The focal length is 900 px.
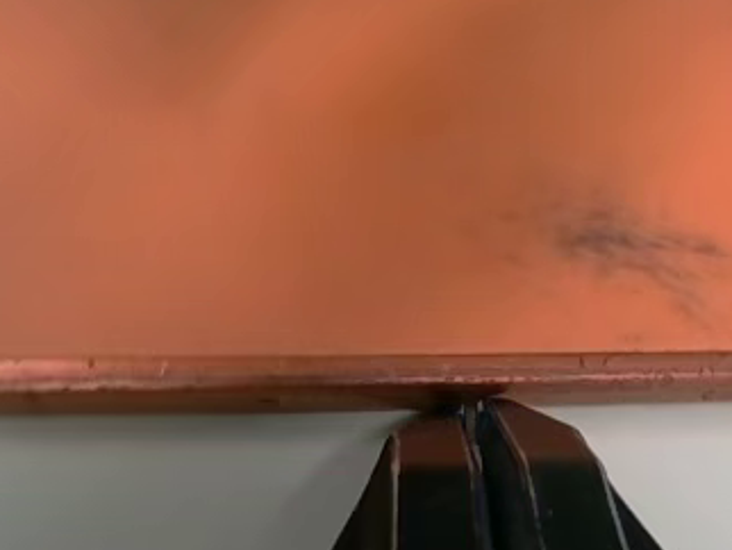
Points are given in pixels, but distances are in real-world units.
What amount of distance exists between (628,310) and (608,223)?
0.011 m

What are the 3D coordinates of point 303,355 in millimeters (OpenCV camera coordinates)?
(-6, 8, 92)

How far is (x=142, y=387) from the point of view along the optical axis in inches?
3.50

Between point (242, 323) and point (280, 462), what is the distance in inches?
0.58

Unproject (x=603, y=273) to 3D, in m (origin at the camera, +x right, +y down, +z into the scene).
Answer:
(0.027, 0.000, 0.100)

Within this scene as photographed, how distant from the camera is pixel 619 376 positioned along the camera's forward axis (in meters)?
0.095

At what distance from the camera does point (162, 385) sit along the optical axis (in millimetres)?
89

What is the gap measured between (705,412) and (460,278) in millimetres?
33

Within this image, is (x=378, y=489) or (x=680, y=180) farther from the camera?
(x=680, y=180)

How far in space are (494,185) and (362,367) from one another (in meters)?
0.027

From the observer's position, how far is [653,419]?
0.326 ft

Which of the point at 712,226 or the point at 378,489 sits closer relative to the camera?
the point at 378,489

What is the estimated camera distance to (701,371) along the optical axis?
0.097 meters

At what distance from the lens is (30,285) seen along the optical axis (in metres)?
0.091

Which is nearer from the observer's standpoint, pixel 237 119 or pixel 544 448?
pixel 544 448

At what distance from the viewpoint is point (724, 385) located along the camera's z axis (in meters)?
0.098

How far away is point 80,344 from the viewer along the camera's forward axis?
89 millimetres

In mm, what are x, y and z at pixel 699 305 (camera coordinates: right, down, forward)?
(38, 3, 100)

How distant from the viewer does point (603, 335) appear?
9.7 cm

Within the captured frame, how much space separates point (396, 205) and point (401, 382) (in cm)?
2.1

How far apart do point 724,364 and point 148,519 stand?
0.210 feet
